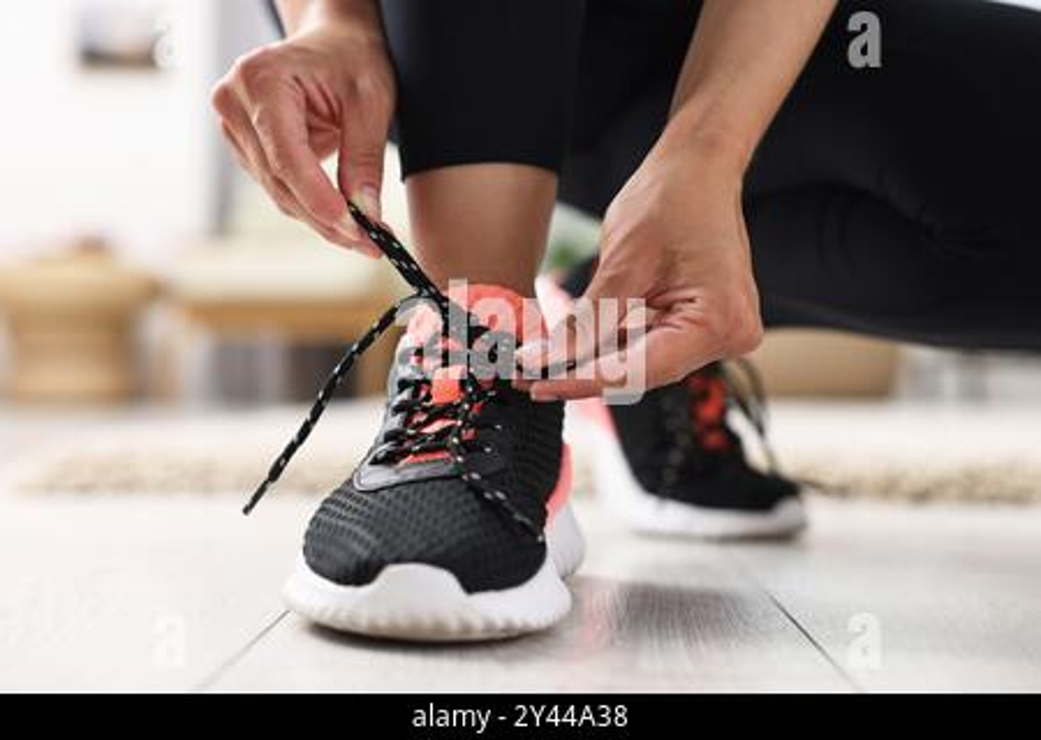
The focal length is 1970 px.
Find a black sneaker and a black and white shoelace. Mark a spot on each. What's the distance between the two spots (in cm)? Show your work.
Black sneaker: pixel (447, 509), depth ≈ 74.5 cm
Black and white shoelace: pixel (368, 341), depth ≈ 81.4 cm
Difference across the image ≈ 7.4 cm
Depth difference = 81.4 - 74.5 = 6.9 cm
Distance = √(difference across the image² + depth difference²) = √(7.4² + 6.9²) = 10.1 cm
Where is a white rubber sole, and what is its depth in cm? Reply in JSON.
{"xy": [445, 597], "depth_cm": 72.2}
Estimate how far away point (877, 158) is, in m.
0.939
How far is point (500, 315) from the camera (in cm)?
78.9
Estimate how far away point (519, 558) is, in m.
0.747
